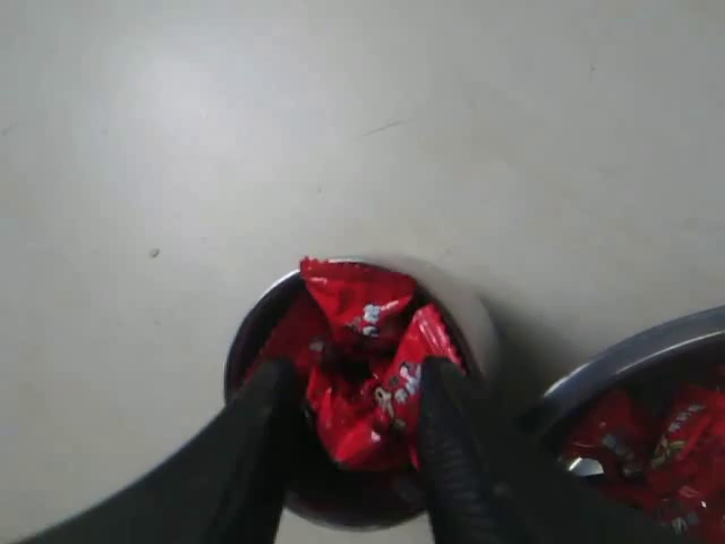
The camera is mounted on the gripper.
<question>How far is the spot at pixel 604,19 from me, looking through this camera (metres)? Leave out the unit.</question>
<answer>0.200</answer>
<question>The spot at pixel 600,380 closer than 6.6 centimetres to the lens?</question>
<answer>no</answer>
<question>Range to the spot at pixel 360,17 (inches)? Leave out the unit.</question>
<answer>8.9</answer>
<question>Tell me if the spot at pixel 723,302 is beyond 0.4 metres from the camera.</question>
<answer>no</answer>
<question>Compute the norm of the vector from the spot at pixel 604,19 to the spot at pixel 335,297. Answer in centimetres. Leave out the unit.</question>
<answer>14.5</answer>
